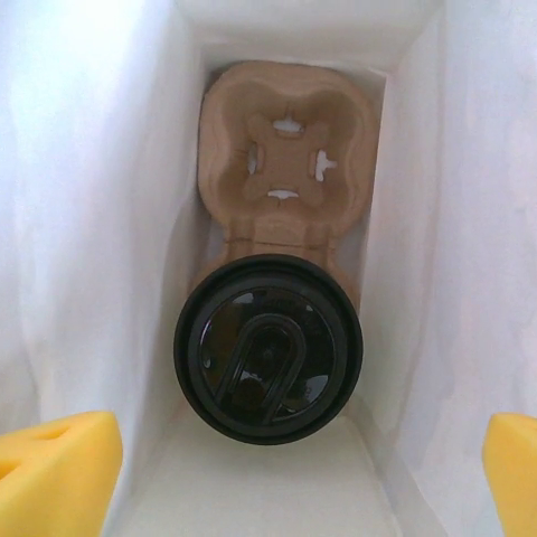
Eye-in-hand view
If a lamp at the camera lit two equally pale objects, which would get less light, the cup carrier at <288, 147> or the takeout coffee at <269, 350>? the cup carrier
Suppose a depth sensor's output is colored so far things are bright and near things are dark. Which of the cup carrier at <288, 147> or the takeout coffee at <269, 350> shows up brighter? the cup carrier
